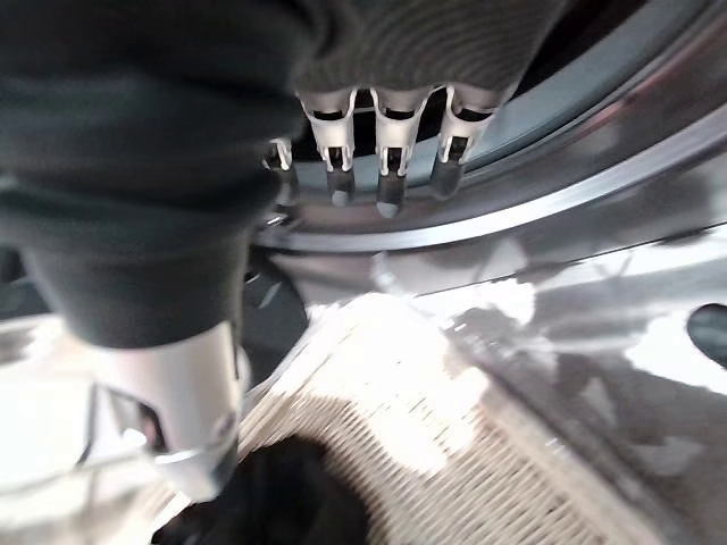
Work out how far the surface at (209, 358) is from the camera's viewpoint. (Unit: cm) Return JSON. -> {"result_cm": 7.6}
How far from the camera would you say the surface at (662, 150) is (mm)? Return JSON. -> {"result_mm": 261}
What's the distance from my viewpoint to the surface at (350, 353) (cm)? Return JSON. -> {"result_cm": 31.6}
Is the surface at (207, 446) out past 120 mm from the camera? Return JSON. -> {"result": false}
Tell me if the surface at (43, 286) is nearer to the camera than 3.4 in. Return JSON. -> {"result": true}
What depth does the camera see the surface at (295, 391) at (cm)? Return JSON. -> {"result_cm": 33.3}
